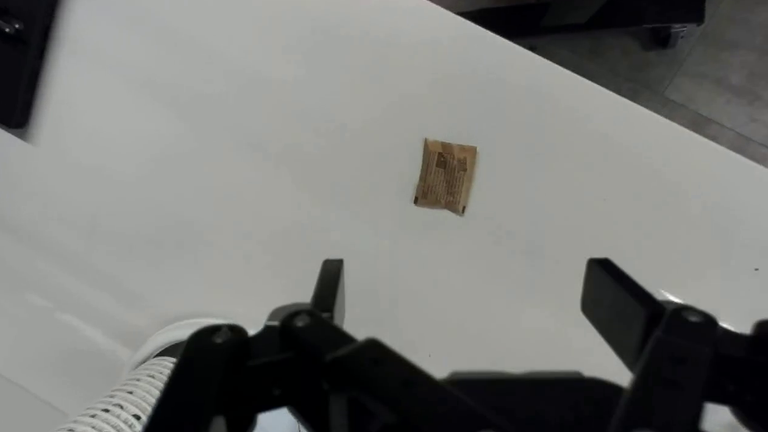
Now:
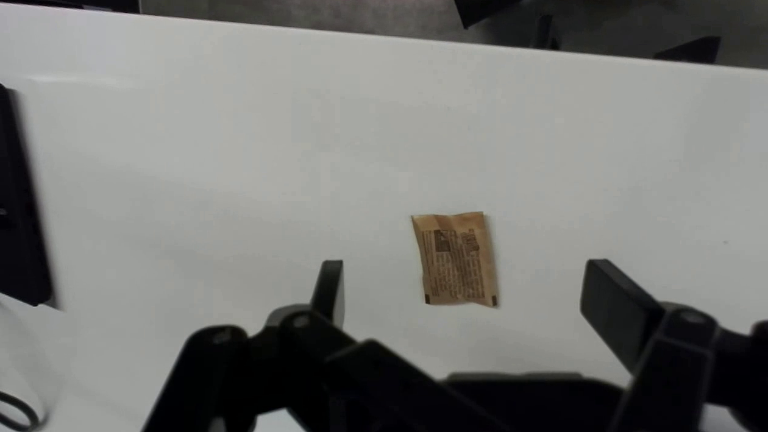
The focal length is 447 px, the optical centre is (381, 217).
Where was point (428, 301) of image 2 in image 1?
[416, 202]
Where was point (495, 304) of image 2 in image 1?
[462, 212]
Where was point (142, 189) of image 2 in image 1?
[192, 55]
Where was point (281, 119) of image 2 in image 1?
[352, 39]
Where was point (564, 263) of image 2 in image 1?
[516, 192]
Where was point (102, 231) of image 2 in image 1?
[125, 79]
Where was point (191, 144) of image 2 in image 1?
[261, 32]
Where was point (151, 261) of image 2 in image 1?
[170, 119]
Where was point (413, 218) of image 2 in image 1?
[426, 140]
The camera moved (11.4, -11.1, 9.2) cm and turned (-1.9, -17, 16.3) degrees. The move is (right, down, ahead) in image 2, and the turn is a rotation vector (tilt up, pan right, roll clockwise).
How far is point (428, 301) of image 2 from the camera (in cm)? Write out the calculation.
Same point in image 1: (416, 202)
Lens distortion: small
Corrected for the turn = (416, 202) rotated by (1.9, 17, -16.3) degrees = (547, 156)
Parallax in y = 156 - 301 = -145 px
Pixels from centre = 156 - 217 = -61 px
Depth = (focal length * move down - pixels from centre * move ahead) / parallax = (447 * (-11.1) - (-61) * 9.2) / (-145) = (-4961.7 - (-561.2)) / (-145) = -4400.5 / (-145) = 30.3 cm
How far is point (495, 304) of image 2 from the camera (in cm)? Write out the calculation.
Same point in image 1: (462, 212)
Lens distortion: small
Corrected for the turn = (462, 212) rotated by (1.9, 17, -16.3) degrees = (602, 151)
Parallax in y = 151 - 304 = -153 px
Pixels from centre = 151 - 217 = -66 px
Depth = (focal length * move down - pixels from centre * move ahead) / parallax = (447 * (-11.1) - (-66) * 9.2) / (-153) = (-4961.7 - (-607.2)) / (-153) = -4354.5 / (-153) = 28.5 cm
